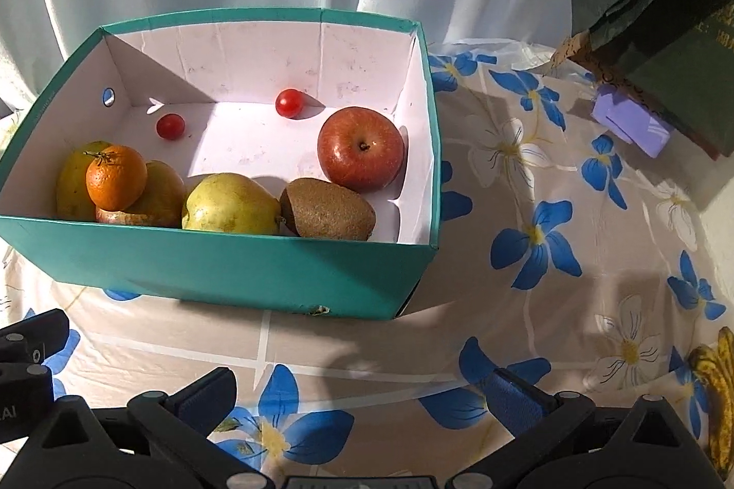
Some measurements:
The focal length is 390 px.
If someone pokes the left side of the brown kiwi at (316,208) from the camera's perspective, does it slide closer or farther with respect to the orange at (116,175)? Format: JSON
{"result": "farther"}
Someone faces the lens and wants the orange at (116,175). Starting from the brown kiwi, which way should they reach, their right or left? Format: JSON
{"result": "right"}
